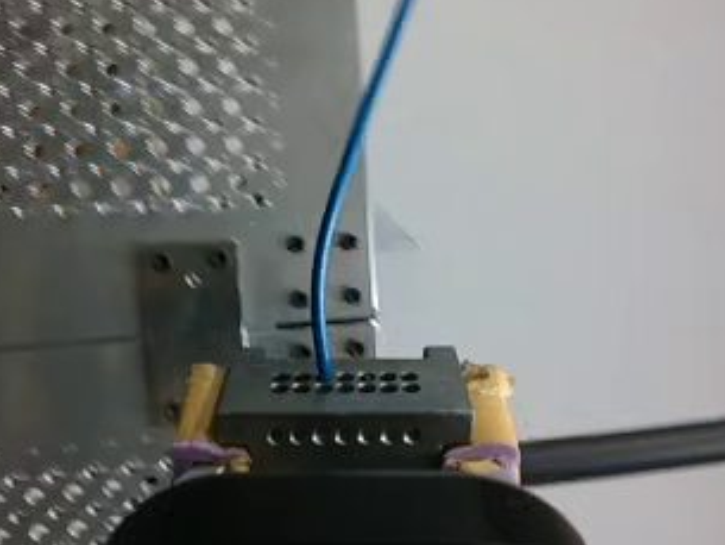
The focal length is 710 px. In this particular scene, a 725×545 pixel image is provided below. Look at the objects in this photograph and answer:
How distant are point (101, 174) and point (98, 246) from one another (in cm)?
3.7

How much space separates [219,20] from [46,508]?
0.904 feet

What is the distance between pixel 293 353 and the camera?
399 millimetres

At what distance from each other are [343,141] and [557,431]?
0.218 metres

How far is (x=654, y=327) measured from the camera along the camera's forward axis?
444 millimetres

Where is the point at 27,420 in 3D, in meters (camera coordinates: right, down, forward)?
(-0.177, 0.078, 0.372)

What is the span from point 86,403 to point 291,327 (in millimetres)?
116

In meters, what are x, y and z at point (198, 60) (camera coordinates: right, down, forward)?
(-0.087, -0.111, 0.378)

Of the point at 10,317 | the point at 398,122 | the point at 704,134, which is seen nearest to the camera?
the point at 10,317

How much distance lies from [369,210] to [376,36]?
9.5 centimetres

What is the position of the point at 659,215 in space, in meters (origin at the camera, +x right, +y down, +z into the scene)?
(0.178, -0.034, 0.439)

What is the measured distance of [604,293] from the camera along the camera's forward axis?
43.5 centimetres

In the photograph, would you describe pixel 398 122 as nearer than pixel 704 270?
Yes

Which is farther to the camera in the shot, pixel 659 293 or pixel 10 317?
pixel 659 293

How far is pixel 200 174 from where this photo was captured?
0.383m

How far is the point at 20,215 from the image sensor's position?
0.366 m

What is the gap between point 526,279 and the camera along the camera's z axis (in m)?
0.425

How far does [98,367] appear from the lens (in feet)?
1.239

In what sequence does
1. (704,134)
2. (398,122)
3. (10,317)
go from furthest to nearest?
(704,134) > (398,122) > (10,317)

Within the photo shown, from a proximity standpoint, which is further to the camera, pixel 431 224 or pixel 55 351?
pixel 431 224

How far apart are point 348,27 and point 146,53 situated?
108 mm

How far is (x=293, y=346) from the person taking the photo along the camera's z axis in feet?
1.308

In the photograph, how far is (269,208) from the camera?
15.40 inches
